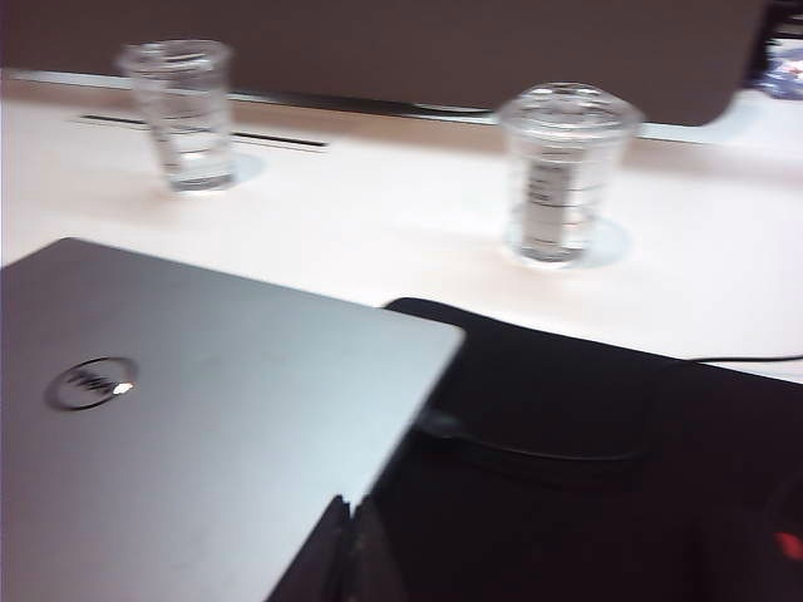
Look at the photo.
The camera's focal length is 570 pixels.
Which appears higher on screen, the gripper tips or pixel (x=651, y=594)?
The gripper tips
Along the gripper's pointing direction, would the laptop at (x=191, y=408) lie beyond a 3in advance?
Yep
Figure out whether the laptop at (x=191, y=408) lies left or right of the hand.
left
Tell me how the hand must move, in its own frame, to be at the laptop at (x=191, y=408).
Left: 3.9in / down: 4.2in / forward: 5.6in
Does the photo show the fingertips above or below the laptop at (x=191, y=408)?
Below
